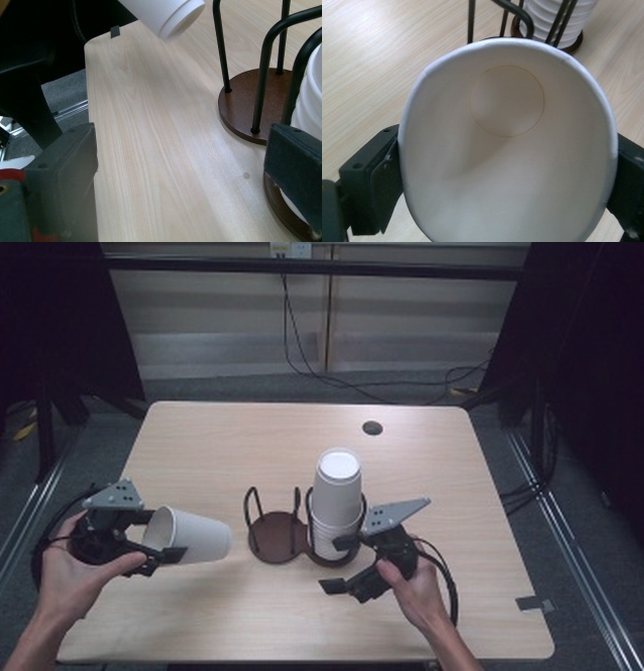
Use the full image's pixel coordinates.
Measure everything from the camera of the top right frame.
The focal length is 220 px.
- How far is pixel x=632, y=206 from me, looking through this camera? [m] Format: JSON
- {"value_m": 0.070}
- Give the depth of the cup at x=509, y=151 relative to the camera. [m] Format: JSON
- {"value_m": 0.131}
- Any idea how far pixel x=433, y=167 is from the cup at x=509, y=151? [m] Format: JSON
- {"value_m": 0.052}
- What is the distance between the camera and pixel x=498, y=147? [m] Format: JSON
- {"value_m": 0.134}
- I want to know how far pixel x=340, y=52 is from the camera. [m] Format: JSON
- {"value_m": 0.294}
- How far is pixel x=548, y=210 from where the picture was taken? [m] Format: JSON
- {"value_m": 0.093}
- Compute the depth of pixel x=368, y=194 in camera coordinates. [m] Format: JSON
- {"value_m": 0.062}
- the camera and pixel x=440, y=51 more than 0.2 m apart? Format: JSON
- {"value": true}
